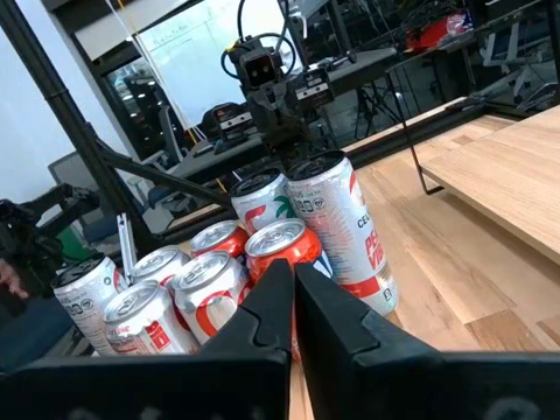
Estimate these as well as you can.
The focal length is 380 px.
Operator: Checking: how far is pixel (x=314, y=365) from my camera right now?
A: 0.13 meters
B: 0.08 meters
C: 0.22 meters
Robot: B
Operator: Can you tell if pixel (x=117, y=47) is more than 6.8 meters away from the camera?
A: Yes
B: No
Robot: B
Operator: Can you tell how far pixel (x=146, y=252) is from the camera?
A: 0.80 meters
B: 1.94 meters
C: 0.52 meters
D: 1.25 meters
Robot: A
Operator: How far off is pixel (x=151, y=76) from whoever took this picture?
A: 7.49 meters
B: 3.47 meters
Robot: B
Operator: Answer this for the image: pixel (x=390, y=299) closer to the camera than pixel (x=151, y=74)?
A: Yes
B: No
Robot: A
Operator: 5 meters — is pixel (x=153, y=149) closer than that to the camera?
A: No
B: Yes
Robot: B
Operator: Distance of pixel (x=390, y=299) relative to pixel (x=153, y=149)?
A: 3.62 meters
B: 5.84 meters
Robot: A
